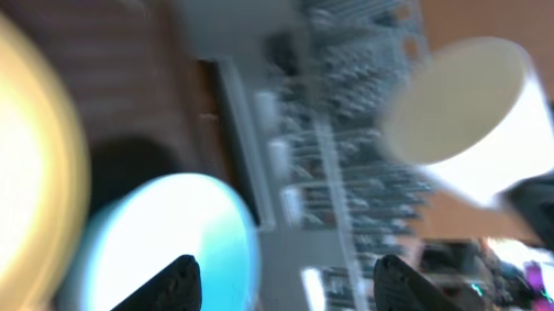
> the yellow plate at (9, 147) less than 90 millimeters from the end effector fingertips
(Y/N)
N
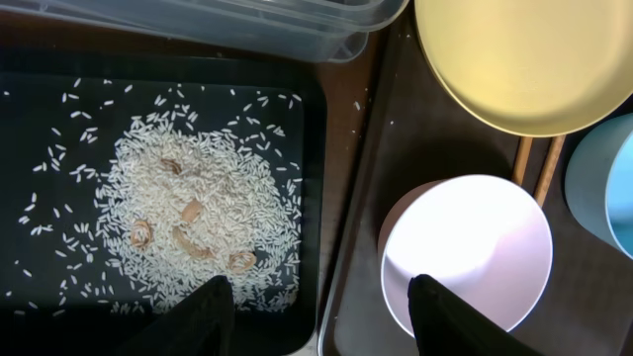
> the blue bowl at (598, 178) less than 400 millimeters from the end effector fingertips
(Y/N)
Y
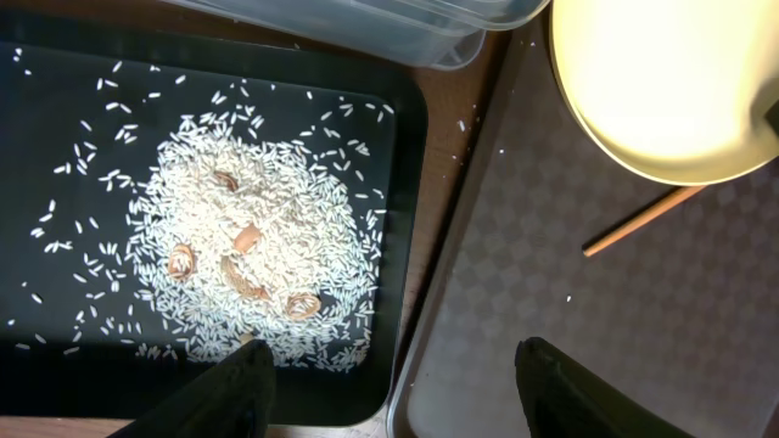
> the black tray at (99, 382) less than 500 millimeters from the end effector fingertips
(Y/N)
Y
